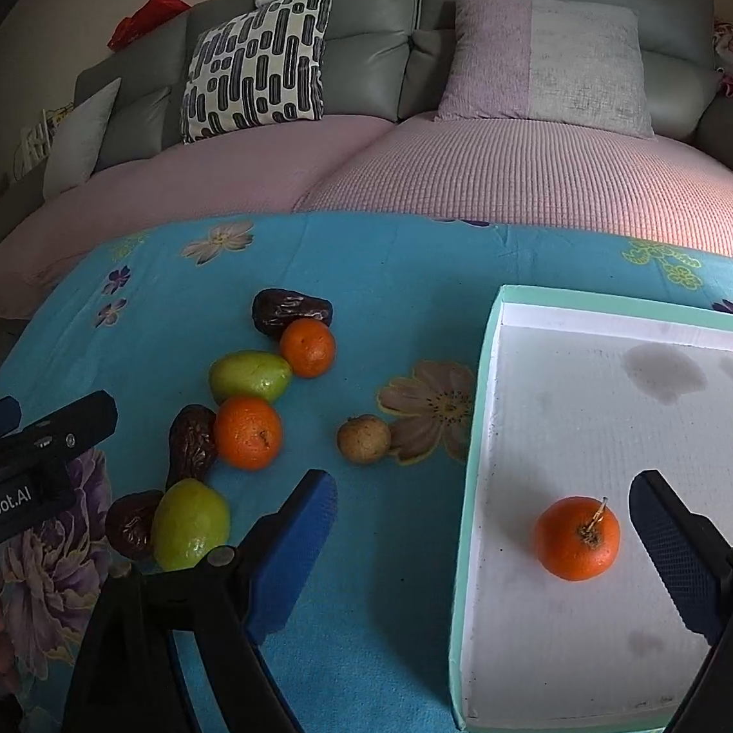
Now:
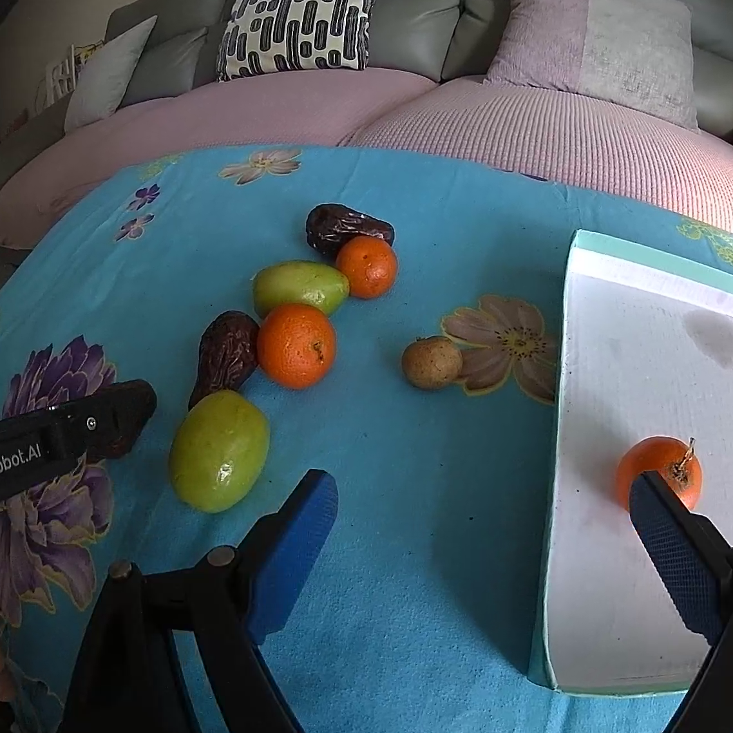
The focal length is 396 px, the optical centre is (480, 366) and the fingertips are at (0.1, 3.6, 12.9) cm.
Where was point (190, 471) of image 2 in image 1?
[165, 546]
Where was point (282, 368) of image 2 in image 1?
[236, 456]
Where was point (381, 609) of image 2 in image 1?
[331, 657]
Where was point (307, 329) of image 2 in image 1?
[252, 420]
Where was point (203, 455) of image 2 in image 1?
[173, 534]
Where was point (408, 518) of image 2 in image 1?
[348, 581]
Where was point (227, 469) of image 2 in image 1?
[195, 546]
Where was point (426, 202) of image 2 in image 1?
[367, 267]
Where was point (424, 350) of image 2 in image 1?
[352, 431]
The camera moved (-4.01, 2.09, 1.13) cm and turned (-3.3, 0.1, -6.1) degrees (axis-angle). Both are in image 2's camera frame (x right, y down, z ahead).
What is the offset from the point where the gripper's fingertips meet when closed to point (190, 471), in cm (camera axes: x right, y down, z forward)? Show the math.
Same point in image 1: (165, 546)
Lens distortion: too large to triangulate
Depth by eye ≈ 11.4 cm
Right of the camera ≈ -10.8 cm
Down from the camera ≈ 3.9 cm
From the fingertips = (right, down, depth) − fingertips = (-10.8, 3.9, 11.4) − (0.1, 3.6, 12.9) = (-10.9, 0.3, -1.5) cm
Between the fingers? no
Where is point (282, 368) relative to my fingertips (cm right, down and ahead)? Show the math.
Same point in image 1: (236, 456)
Lens distortion: too large to triangulate
Depth by eye ≈ 15.7 cm
Right of the camera ≈ -8.6 cm
Down from the camera ≈ 0.1 cm
From the fingertips = (right, down, depth) − fingertips = (-8.6, 0.1, 15.7) − (0.1, 3.6, 12.9) = (-8.7, -3.5, 2.8) cm
Between the fingers? no
